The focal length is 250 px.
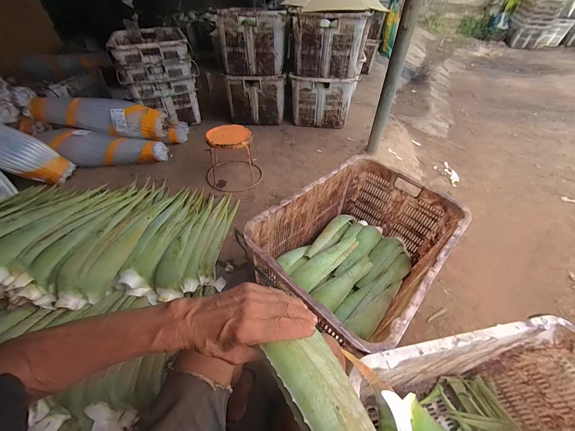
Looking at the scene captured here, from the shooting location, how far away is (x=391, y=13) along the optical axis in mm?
2050

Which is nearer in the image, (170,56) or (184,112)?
(170,56)

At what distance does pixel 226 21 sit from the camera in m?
1.301

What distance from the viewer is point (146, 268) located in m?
0.797

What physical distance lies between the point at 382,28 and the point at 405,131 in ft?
3.412

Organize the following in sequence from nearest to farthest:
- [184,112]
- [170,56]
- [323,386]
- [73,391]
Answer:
[323,386]
[73,391]
[170,56]
[184,112]

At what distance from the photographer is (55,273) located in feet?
2.172

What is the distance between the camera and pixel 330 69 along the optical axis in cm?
144.8

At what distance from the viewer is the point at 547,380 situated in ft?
2.126

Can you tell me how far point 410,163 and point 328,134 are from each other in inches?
21.58

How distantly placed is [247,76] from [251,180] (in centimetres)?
67.0

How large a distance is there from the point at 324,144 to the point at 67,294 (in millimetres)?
1379

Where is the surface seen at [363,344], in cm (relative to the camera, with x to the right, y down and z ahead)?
(15.6, 26.5, 50.9)

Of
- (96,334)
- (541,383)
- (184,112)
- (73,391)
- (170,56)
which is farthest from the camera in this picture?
(184,112)

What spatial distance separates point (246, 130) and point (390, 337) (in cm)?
100.7

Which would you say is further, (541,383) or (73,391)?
(541,383)

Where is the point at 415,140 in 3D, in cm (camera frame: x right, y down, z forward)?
(93.2, -54.5, 180.9)

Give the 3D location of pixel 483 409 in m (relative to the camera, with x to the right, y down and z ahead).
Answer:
(0.562, 0.558, 0.715)

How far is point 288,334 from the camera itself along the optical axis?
0.890 feet

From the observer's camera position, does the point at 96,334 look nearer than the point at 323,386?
No

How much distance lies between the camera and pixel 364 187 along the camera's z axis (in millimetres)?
1055

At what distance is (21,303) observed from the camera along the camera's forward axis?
627mm

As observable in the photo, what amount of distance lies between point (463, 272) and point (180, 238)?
119.8 centimetres
